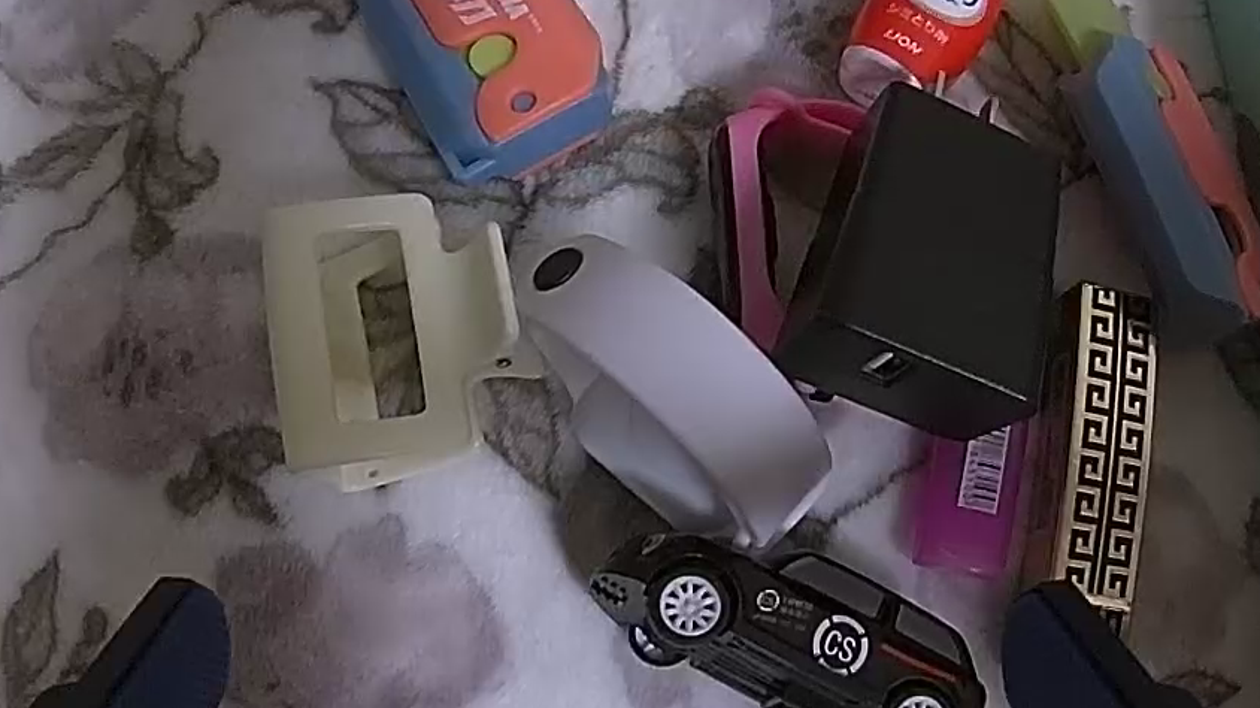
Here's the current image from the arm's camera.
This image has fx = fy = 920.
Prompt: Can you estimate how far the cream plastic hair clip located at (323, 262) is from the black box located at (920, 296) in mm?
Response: It's about 106 mm.

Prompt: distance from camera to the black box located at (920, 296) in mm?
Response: 137 mm from the camera.

